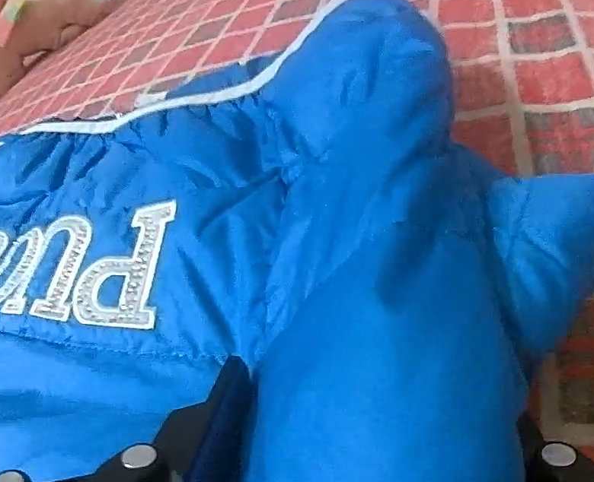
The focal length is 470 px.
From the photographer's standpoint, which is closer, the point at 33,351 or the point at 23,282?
the point at 33,351

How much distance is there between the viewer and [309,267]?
0.396 feet

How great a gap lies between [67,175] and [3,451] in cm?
14.8

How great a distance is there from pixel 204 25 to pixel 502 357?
17.45 inches

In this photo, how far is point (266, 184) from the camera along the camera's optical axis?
0.16 m

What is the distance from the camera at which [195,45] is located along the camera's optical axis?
40.2cm

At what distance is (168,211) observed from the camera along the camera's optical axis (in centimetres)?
16.8

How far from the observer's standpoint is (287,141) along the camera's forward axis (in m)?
0.17

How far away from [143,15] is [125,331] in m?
0.56

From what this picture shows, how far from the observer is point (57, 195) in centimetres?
21.7

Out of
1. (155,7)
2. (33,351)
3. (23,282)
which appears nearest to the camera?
(33,351)

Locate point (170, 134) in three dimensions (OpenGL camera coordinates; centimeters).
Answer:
(-5.8, 4.8, -20.3)

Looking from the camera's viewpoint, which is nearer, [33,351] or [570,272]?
[570,272]

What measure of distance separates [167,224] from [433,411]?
12.1 cm

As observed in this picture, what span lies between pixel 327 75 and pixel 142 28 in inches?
18.34

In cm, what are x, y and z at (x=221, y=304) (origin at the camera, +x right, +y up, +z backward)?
(-2.3, -1.9, -14.1)

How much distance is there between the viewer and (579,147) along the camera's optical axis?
0.17 m

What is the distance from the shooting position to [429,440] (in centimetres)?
6.8

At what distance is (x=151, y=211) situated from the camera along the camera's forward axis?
17.3cm

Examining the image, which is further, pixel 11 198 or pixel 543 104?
pixel 11 198

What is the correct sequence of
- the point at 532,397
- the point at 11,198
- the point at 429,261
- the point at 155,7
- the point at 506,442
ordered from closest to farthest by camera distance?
the point at 506,442
the point at 429,261
the point at 532,397
the point at 11,198
the point at 155,7

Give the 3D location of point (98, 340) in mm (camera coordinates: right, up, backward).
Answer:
(-69, -34, -149)
